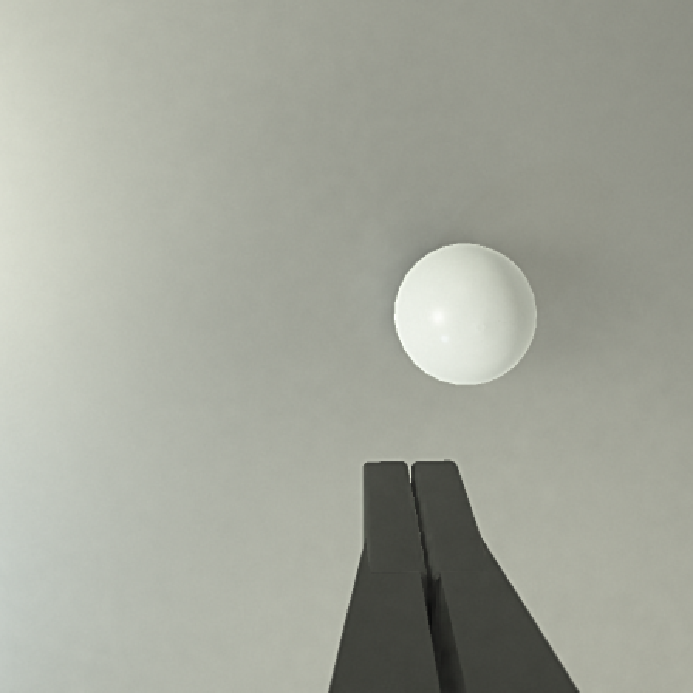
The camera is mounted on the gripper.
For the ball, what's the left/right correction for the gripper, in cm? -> 2 cm to the right.
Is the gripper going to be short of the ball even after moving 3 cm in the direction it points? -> Yes.
